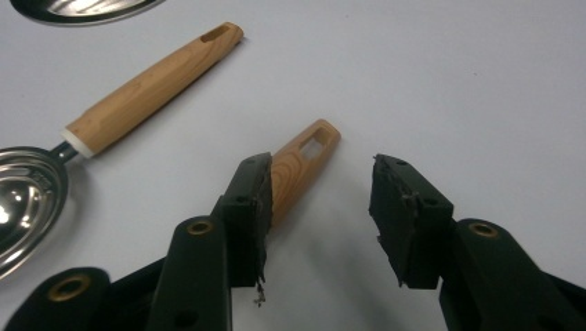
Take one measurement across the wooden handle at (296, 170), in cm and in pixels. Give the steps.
Physical span ≈ 2.2 cm
Edge pixels: (275, 153), (312, 183)
Span in the image = √((312 − 275)² + (183 − 153)²) = 48 px
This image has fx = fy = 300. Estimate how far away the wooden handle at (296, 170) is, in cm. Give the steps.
Depth = focal length × physical span / span in the image = 300 × 2.2 / 48 = 13.8 cm
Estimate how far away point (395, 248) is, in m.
0.08
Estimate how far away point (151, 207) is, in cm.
14.8
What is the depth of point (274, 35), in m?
0.21
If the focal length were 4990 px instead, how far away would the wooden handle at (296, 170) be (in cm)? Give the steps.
Depth = focal length × physical span / span in the image = 4990 × 2.2 / 48 = 228.7 cm
